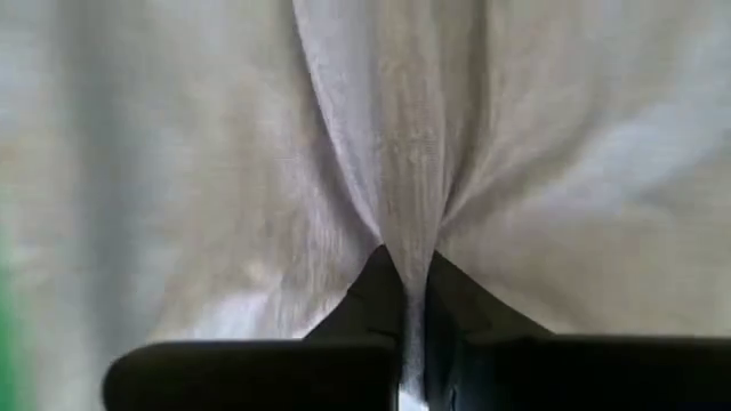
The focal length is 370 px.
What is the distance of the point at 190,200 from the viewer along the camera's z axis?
0.414 feet

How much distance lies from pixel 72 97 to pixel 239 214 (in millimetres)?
65

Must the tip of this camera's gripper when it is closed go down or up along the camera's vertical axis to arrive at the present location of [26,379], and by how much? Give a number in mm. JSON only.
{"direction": "down", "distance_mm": 43}

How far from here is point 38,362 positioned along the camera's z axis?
130 millimetres

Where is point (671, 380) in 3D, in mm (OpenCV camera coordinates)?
(30, 17, 36)

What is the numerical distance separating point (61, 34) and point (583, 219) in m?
0.177

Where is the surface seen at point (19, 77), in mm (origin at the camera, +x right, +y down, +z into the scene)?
(-109, -41, 117)

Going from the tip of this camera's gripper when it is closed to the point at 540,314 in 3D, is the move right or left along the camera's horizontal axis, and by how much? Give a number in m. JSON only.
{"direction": "right", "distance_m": 0.047}

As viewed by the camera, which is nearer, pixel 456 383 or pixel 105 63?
pixel 456 383

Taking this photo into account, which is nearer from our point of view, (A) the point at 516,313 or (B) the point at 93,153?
(A) the point at 516,313

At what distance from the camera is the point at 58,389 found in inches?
5.19

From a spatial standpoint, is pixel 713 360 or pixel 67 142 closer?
pixel 713 360

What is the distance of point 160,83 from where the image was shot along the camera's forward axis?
119 mm

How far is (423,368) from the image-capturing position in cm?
8.7

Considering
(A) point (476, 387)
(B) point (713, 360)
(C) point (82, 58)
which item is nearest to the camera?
(B) point (713, 360)

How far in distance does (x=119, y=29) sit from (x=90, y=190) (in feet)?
0.177

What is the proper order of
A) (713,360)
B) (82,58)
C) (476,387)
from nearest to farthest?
(713,360)
(476,387)
(82,58)

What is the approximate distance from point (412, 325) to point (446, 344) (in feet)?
0.067

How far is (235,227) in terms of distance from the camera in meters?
0.125

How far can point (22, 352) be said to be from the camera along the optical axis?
13.0cm

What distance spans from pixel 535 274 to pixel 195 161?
118mm

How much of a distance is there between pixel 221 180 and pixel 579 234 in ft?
0.394

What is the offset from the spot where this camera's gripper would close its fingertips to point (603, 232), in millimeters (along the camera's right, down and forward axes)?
(68, -10, 11)

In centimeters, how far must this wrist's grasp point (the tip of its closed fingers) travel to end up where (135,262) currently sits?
9.4

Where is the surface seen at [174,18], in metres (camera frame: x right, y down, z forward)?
(-0.060, -0.059, 0.115)

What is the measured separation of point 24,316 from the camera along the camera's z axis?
0.129m

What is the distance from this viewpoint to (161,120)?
0.399 ft
